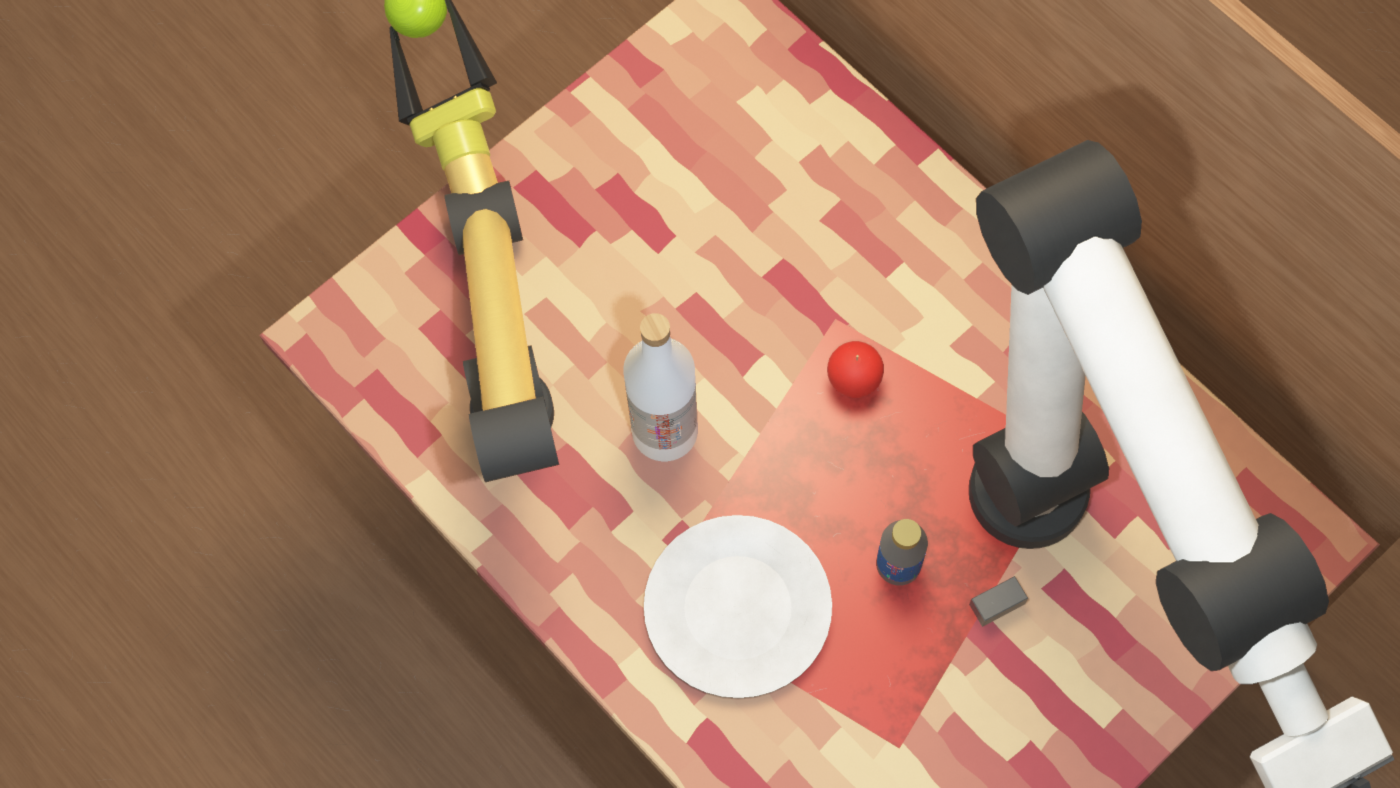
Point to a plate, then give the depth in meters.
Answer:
[737, 606], 2.257 meters

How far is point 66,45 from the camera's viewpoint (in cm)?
326.0

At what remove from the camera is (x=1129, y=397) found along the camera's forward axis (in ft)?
5.831

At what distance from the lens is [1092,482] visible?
2.183 meters

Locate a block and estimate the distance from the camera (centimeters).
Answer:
[998, 601], 223.1 centimeters

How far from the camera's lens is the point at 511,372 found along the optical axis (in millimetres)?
2127

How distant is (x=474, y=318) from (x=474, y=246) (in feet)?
0.395

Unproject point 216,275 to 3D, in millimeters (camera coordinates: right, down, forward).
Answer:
(-737, -181, 3109)

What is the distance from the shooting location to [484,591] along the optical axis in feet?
9.583

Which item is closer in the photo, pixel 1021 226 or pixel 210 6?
pixel 1021 226

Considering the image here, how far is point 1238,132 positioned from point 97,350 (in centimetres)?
178.7

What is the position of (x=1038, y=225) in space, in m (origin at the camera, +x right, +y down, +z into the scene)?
(0.293, -0.146, 1.768)

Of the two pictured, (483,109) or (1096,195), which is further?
(483,109)

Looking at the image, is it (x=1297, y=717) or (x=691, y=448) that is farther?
(x=691, y=448)

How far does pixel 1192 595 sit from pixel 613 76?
1082mm

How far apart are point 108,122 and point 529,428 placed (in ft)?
4.786

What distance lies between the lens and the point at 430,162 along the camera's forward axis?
3.173 meters

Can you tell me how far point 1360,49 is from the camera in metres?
3.217

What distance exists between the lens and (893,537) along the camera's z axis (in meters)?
2.169
